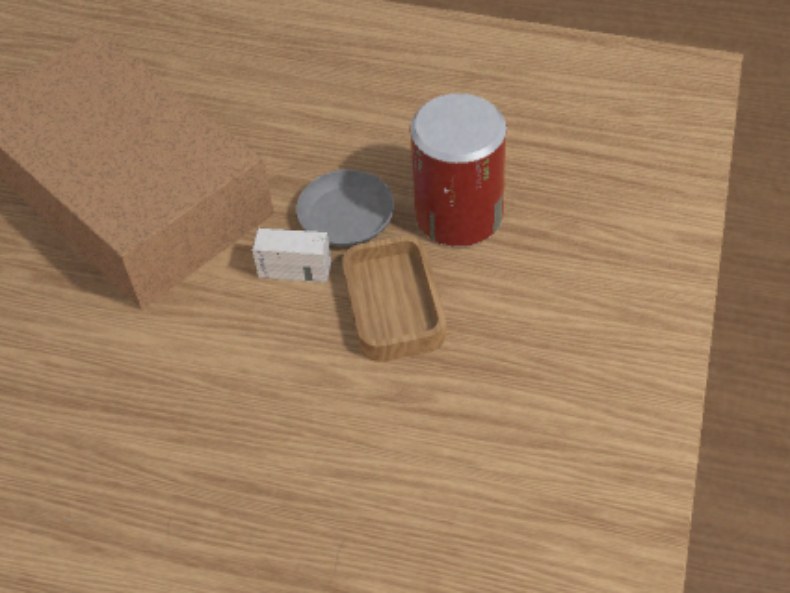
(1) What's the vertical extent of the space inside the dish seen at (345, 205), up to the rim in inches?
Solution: 0.5in
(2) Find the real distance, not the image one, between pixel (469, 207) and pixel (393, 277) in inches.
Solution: 3.3in
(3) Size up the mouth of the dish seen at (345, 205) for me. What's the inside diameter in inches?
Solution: 3.1in
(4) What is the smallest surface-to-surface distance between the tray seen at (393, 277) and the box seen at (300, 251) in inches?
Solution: 0.5in
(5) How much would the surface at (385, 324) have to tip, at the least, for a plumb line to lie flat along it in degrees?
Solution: 90°
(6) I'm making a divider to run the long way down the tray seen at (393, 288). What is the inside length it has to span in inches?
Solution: 3.5in
